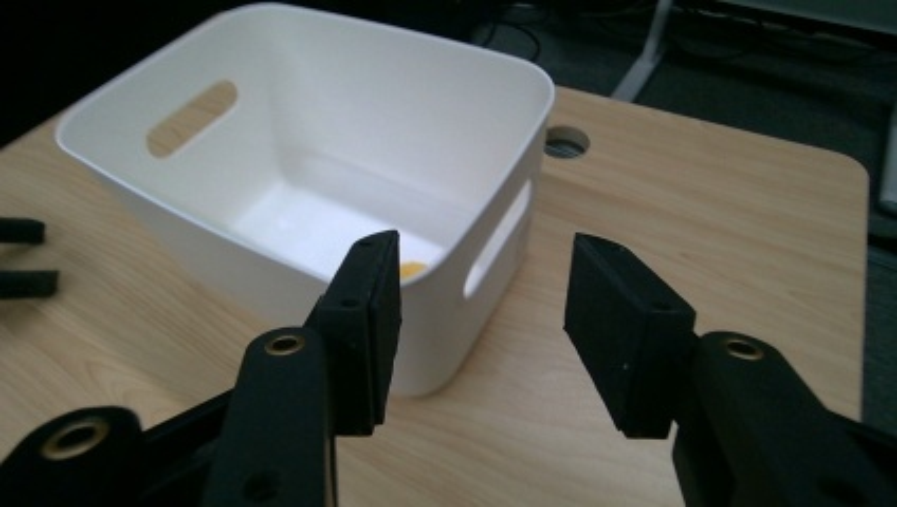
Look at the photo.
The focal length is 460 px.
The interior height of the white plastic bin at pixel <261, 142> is 145 mm.
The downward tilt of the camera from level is 53°.
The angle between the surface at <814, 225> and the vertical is 90°.
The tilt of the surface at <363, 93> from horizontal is 84°.
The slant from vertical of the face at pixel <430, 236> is 83°.
